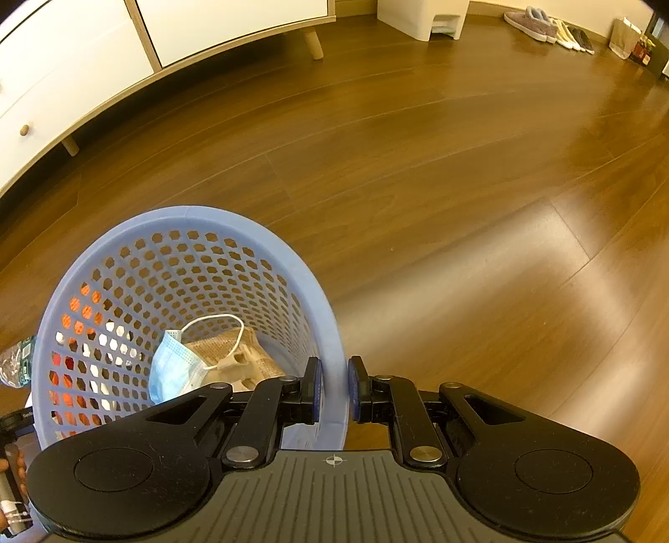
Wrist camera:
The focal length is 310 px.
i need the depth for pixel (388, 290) ~15.7 in
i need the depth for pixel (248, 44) ~26.0 in
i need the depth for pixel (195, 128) ~20.7 in
